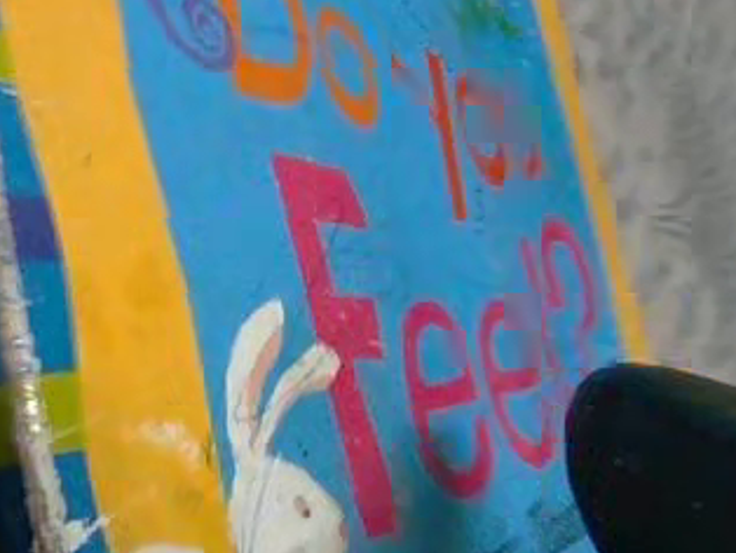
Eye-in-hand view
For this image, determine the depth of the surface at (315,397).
About 99 millimeters
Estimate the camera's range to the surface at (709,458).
About 82 millimeters
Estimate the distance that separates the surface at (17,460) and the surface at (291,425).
About 33 millimeters
